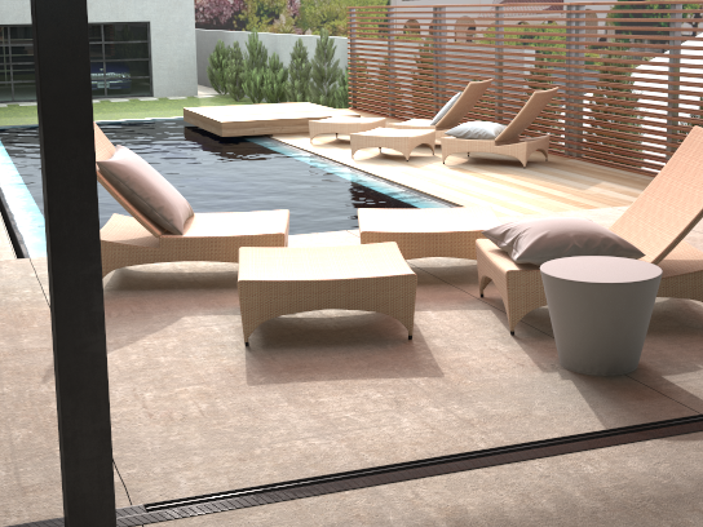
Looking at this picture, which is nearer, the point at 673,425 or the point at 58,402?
the point at 58,402

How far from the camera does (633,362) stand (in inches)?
178

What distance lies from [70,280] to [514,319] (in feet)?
8.49

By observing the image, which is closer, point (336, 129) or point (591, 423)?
point (591, 423)

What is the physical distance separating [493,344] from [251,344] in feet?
3.42

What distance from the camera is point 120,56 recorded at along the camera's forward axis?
104 feet

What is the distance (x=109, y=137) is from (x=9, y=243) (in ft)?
24.3

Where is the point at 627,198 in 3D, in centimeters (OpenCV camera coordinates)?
(248, -59, 1024)

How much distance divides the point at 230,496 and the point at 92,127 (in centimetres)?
122

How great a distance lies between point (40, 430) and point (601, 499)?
1.93 meters

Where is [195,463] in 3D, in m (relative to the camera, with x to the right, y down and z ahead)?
(-0.50, 0.64, 3.70)

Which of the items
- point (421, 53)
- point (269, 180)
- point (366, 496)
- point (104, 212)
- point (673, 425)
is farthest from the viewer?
point (421, 53)

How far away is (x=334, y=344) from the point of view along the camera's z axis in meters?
4.96

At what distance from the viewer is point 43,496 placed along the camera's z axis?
11.4 feet

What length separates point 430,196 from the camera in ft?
34.5

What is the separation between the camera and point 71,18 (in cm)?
274

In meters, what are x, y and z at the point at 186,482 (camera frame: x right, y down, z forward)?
(-0.51, 0.67, 3.56)

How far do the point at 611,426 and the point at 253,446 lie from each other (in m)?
1.22

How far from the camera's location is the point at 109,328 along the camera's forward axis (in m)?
5.26

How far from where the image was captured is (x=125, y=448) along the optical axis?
3.83 metres

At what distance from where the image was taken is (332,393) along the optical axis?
4339mm

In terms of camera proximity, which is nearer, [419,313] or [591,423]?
[591,423]

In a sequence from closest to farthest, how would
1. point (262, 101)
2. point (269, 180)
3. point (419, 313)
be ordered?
point (419, 313), point (269, 180), point (262, 101)
